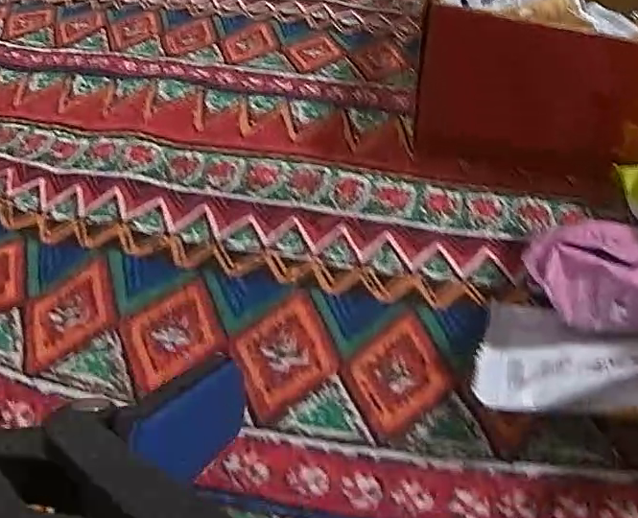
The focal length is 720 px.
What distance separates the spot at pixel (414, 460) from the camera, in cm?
~19.2 centimetres

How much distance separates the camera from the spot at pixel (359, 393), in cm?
~21.0 centimetres

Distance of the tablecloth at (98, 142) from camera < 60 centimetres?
Yes

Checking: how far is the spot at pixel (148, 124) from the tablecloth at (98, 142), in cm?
~2.5 centimetres

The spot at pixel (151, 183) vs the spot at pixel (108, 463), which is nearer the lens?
The spot at pixel (108, 463)

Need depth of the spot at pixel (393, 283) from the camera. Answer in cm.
~24.5 centimetres

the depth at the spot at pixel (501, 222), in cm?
~27.1 centimetres

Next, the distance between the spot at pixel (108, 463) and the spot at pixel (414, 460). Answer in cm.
~12.2 centimetres

